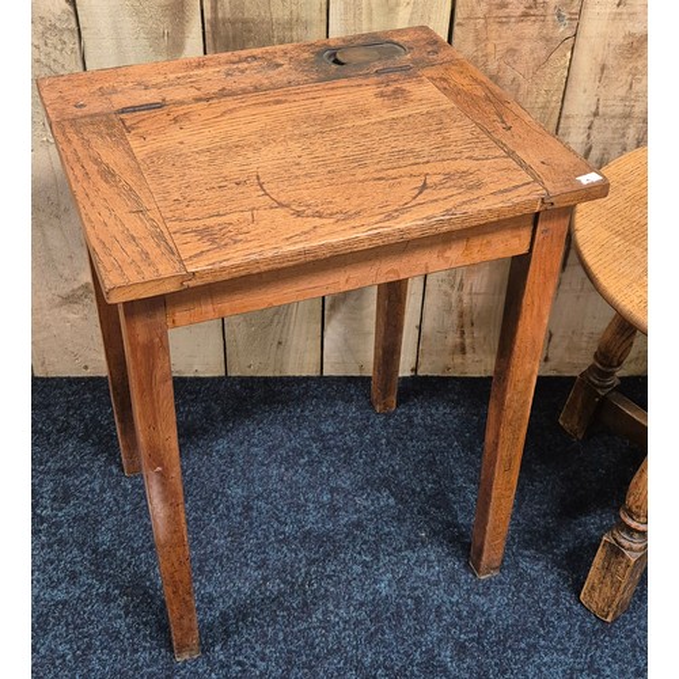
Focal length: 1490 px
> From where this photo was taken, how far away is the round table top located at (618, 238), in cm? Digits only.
193.2
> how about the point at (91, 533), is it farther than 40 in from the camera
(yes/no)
yes
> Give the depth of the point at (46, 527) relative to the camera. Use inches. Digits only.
84.6
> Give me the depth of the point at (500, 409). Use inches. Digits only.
74.9
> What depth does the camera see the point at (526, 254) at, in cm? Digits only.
176.1
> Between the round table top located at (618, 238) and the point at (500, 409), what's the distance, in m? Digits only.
0.273
